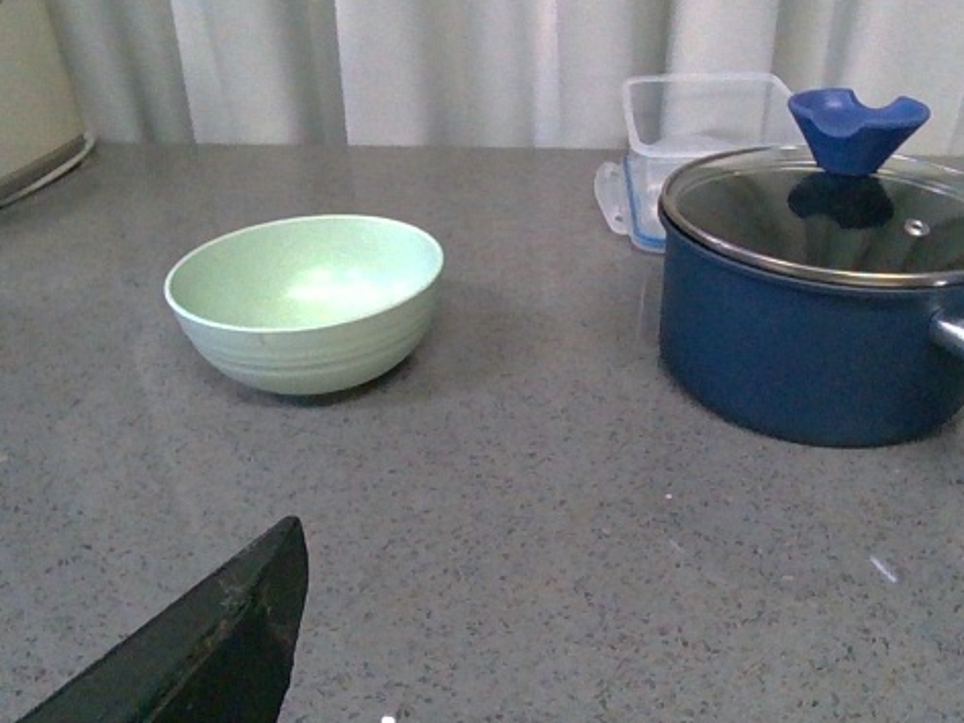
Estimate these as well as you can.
Is the lidded pot at (824, 317) less than 200mm away from the gripper tips or not?
[A] No [B] Yes
-> [A]
